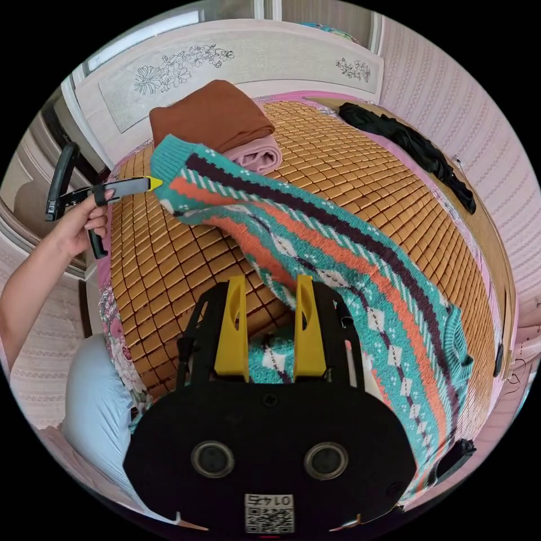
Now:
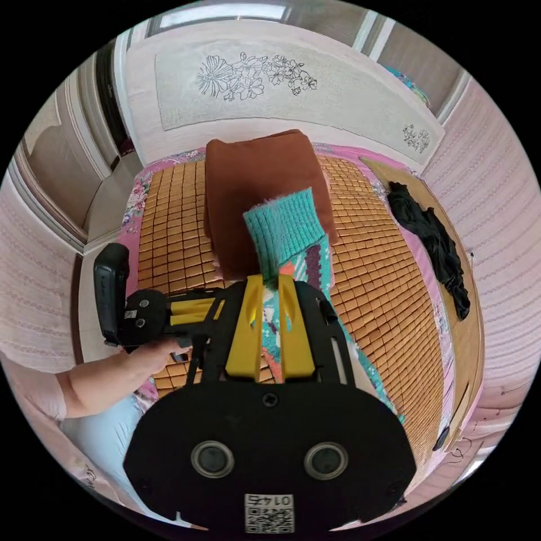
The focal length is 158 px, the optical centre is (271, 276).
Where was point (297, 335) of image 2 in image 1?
moved
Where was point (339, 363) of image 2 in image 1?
on the gripper
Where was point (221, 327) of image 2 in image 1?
on the gripper
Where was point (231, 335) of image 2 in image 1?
on the gripper
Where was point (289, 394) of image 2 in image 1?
on the gripper
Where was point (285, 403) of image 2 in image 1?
on the gripper
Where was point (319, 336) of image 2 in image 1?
on the gripper
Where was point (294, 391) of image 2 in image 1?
on the gripper
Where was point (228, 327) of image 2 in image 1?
on the gripper
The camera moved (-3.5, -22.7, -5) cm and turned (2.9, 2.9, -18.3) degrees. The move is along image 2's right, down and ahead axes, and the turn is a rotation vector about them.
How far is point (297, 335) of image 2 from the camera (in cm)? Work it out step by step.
Match in image 1: it moved, so can't triangulate
Depth ≈ 7.4 cm
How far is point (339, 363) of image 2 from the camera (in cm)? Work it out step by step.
Match in image 1: it moves with the camera, so can't triangulate
Depth ≈ 6.0 cm
